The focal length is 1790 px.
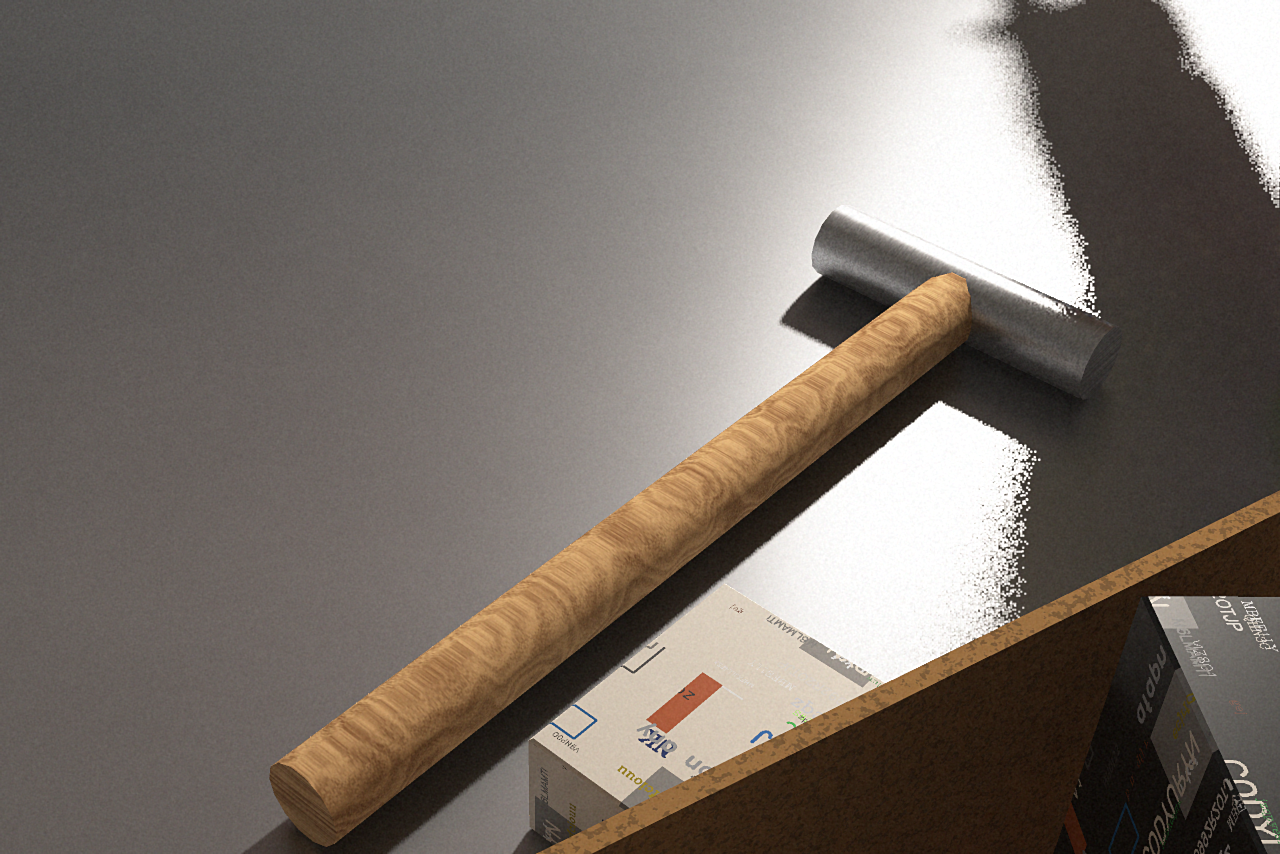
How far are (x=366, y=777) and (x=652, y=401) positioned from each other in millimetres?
194

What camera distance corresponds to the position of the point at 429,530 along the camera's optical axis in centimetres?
54.2

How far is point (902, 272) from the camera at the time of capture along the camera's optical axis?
2.040 feet

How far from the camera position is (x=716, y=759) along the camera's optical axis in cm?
43.1

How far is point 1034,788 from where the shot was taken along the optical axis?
387mm

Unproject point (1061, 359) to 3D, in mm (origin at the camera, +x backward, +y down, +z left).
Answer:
(-591, -22, -139)

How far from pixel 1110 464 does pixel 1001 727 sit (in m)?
0.234

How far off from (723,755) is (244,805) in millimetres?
126

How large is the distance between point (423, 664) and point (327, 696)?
39mm

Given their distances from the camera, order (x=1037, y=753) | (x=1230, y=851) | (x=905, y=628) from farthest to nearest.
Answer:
1. (x=905, y=628)
2. (x=1037, y=753)
3. (x=1230, y=851)

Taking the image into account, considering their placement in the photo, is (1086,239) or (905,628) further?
(1086,239)

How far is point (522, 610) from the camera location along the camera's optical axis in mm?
481

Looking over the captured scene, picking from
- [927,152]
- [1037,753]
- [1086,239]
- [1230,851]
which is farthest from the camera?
[927,152]

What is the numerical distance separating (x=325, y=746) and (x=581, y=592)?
0.279 feet

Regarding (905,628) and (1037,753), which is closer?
(1037,753)

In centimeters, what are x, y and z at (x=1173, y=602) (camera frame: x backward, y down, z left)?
(-30.6, 3.0, -9.1)

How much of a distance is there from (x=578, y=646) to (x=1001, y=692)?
0.165 metres

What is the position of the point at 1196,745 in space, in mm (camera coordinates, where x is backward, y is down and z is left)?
(-285, 51, -89)

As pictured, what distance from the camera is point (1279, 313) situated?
64.7cm

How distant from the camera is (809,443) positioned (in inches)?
21.72

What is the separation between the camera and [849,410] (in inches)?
22.22

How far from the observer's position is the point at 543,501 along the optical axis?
0.554 metres
